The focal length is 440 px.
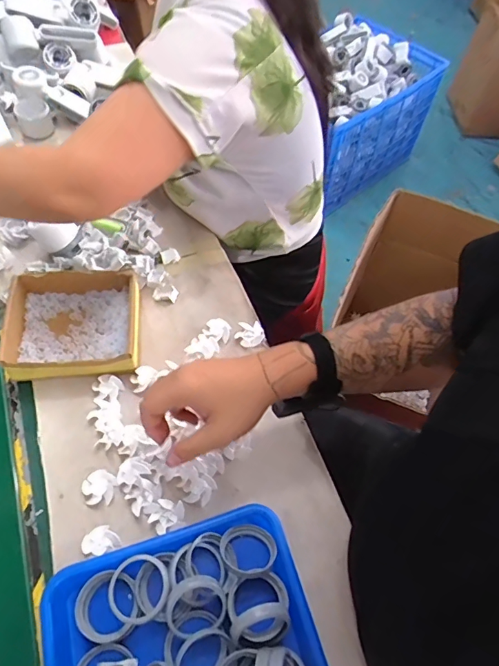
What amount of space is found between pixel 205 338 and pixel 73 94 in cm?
60.4

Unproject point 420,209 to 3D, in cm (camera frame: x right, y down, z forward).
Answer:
(47.4, -34.4, 120.9)

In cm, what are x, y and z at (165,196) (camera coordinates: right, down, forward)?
(-14.4, -23.4, 74.3)

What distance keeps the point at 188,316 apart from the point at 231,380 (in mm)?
243

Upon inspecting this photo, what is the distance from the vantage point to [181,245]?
76.9 cm

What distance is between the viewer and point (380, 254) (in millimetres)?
1425

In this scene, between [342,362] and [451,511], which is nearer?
[342,362]

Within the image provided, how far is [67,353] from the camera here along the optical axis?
59.5cm

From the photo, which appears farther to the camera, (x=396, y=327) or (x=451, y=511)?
(x=451, y=511)

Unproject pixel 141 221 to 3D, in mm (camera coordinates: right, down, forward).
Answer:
(-178, -184, 719)

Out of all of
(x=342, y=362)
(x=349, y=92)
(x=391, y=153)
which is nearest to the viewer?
(x=342, y=362)

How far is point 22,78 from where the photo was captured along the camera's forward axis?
2.726 feet

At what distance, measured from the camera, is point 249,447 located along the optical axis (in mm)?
539

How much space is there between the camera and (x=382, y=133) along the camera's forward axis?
2044 mm

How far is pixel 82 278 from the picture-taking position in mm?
614

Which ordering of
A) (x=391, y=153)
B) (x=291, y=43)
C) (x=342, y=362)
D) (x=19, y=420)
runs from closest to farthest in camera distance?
(x=342, y=362)
(x=19, y=420)
(x=291, y=43)
(x=391, y=153)

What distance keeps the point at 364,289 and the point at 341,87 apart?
2.872 feet

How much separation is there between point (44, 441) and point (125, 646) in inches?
9.49

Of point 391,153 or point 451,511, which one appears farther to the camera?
point 391,153

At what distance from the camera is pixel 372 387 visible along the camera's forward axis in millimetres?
469

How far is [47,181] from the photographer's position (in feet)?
1.620

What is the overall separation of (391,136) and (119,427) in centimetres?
211.3

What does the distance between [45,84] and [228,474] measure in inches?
32.69
